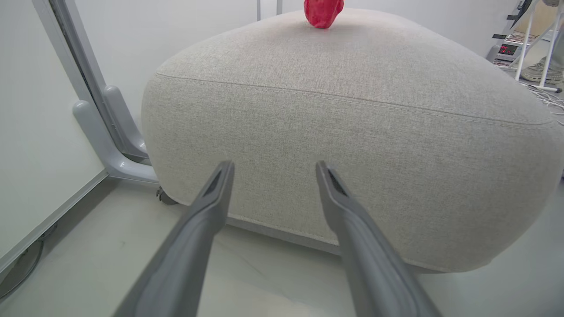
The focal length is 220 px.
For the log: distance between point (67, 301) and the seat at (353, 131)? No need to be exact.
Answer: 541 millimetres.
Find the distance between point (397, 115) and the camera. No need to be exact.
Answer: 214 millimetres.
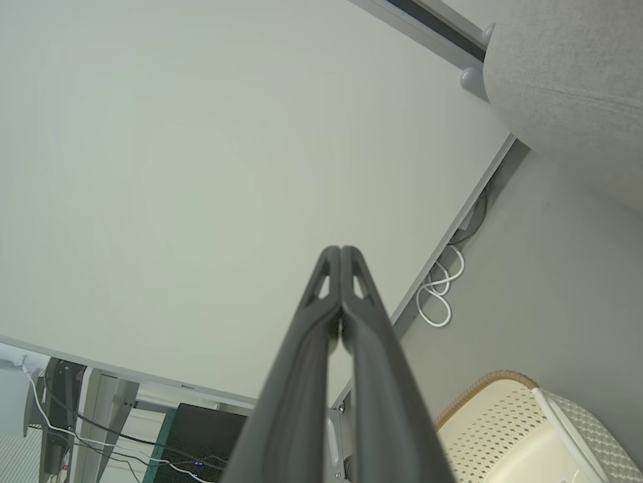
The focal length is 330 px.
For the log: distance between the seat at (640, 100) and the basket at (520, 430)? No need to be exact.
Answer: 478 millimetres.
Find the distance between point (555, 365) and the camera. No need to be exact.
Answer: 486 millimetres.
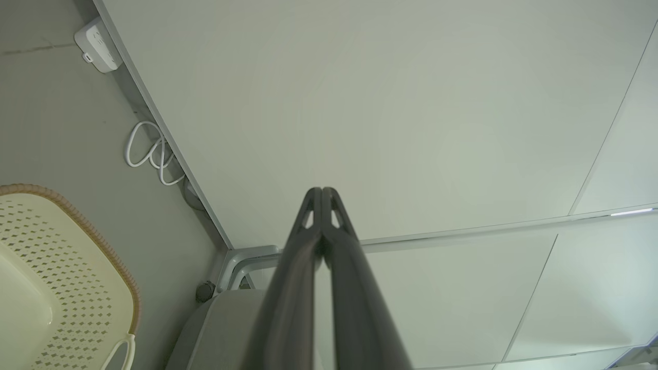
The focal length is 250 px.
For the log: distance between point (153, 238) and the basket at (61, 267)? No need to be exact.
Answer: 285 millimetres.
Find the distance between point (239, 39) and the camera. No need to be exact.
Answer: 537 millimetres.
